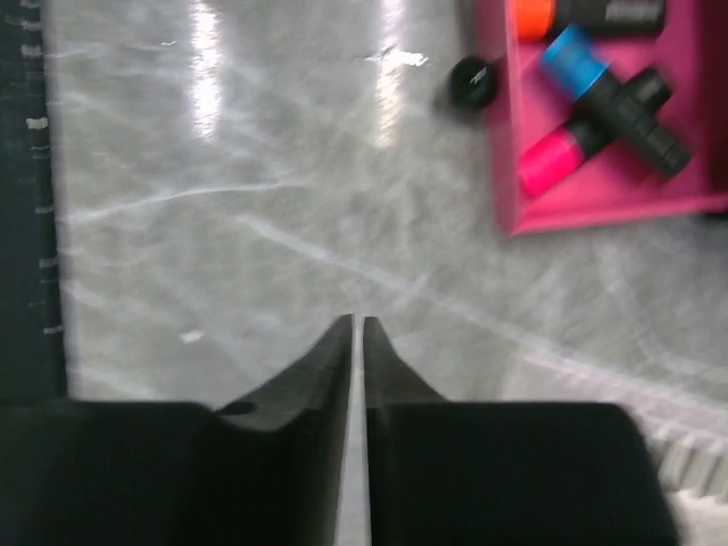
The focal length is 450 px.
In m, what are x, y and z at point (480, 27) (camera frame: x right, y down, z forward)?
(0.066, -0.147, 0.269)

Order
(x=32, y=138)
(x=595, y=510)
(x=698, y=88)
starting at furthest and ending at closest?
(x=698, y=88) → (x=32, y=138) → (x=595, y=510)

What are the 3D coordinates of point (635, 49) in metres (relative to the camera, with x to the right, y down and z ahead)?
(0.163, -0.137, 0.273)

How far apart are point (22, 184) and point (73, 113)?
0.166 feet

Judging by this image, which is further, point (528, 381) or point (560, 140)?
point (528, 381)

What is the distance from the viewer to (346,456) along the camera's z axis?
0.05 m

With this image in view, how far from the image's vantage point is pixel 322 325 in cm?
28.9

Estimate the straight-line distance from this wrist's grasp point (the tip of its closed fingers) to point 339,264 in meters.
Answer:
0.14

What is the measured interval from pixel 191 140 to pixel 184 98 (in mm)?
24

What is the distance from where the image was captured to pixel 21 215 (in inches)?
10.08

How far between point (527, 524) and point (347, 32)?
0.28 meters

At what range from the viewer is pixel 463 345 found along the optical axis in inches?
11.92

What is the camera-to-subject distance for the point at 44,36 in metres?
0.25

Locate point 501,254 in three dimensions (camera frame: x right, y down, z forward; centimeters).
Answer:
(8.5, -1.1, 29.6)

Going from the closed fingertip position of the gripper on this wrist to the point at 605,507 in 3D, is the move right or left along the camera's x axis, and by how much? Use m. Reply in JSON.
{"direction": "right", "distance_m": 0.021}

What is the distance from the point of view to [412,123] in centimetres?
27.6

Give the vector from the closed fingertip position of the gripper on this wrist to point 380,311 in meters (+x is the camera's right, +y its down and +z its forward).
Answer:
(0.011, 0.008, 0.143)

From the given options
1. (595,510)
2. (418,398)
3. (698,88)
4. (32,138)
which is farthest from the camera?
(698,88)

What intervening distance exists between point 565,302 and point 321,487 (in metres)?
0.28

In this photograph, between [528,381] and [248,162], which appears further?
[528,381]

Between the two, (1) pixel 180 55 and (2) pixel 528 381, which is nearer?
(1) pixel 180 55

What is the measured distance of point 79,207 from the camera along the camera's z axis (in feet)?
0.86

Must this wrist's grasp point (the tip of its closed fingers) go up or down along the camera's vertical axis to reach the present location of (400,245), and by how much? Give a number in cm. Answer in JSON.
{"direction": "up", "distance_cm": 3.5}

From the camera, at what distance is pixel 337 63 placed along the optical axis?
0.873 feet

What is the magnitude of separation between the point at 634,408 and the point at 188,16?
0.39 m

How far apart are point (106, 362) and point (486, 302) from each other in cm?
24.6

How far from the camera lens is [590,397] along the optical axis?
31.5 centimetres
